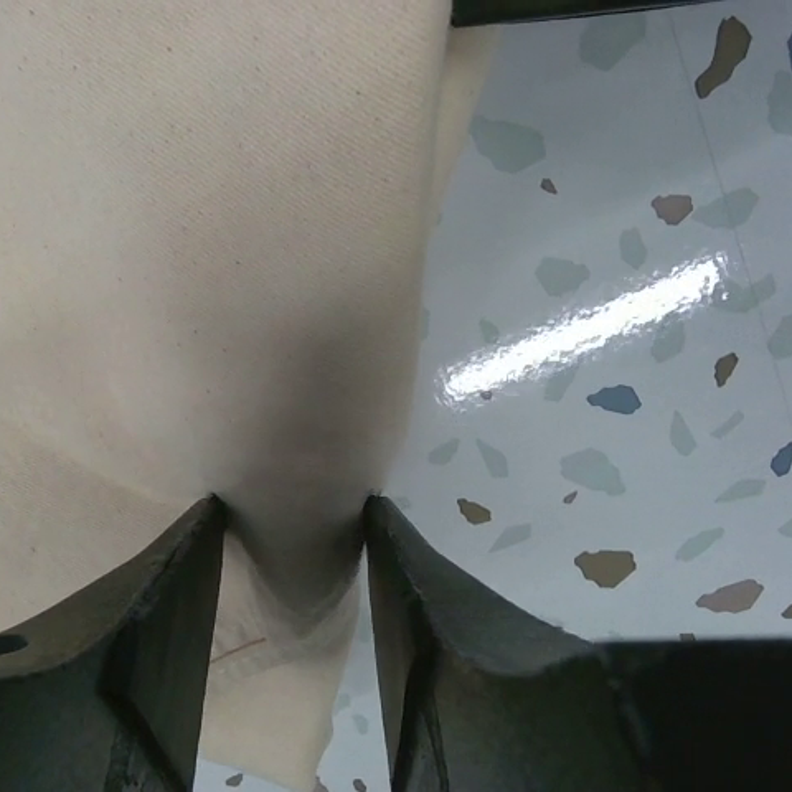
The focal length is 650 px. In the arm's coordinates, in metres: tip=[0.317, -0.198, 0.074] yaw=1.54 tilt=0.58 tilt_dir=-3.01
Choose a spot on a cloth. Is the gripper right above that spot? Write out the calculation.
Cloth: pixel (111, 238)
Going straight down, the gripper lands at: (303, 488)
Gap right in the image ≈ -0.045 m
Gap up in the image ≈ 0.060 m
Image right, in the arm's axes = (cos(yaw), sin(yaw)) = (cos(1.54), sin(1.54)) = (0.031, 1.000)
Image up, in the arm's axes = (-sin(yaw), cos(yaw)) = (-1.000, 0.031)
Move = gap right * image right + gap up * image up = -0.045 * (0.031, 1.000) + 0.060 * (-1.000, 0.031) = (-0.061, -0.043) m
New position = tip + move = (0.317, -0.198) + (-0.061, -0.043) = (0.256, -0.241) m
Length of the move = sqrt((-0.061)^2 + (-0.043)^2) = 0.075 m
Lined up (within 0.02 m)? 0.075 >= 0.02, so no
